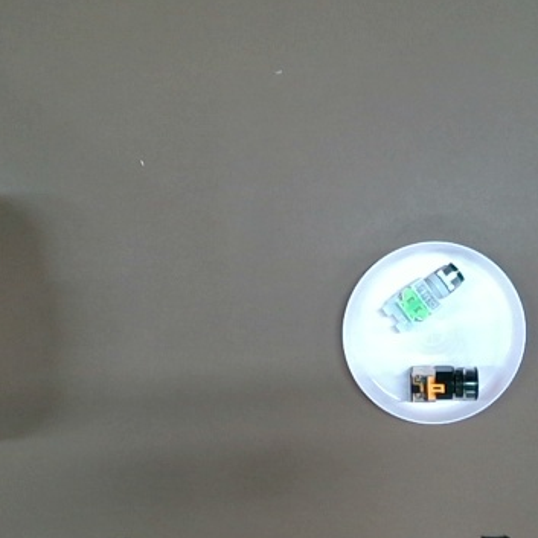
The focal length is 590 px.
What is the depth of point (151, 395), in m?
0.62
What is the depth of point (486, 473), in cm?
62.1
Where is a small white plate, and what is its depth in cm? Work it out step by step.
Location: (474, 331)
Endpoints: (343, 333), (525, 333)
Span in the image = 525 − 343 = 182 px
True span ≈ 18.3 cm
Distance from the camera = focal length × true span ÷ span in the image = 590 × 18.3 ÷ 182 = 59.3 cm
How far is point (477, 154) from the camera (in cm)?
59.6
